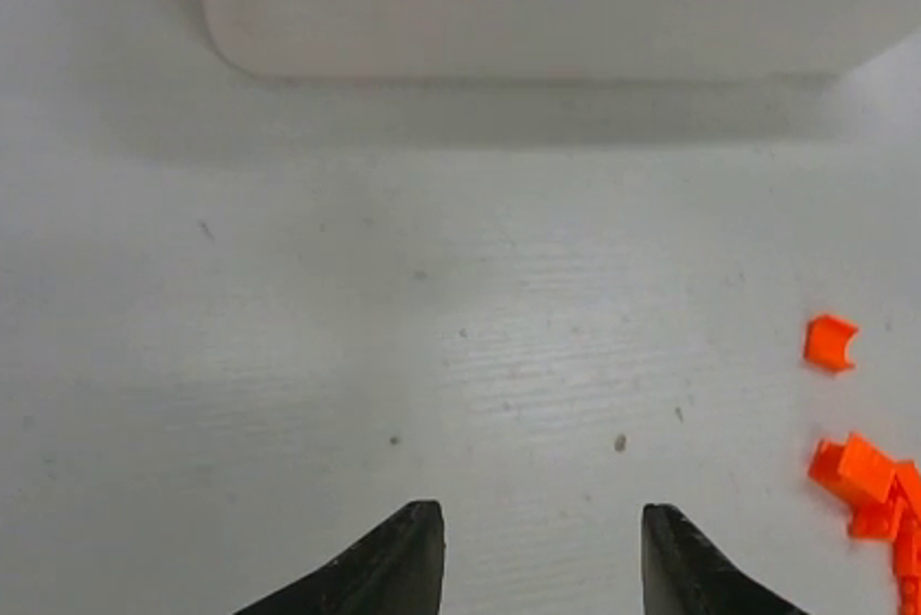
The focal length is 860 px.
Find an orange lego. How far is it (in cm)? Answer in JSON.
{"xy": [828, 333], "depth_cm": 30.7}
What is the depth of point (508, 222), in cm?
26.2
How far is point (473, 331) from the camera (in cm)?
25.0
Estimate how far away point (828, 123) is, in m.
0.332
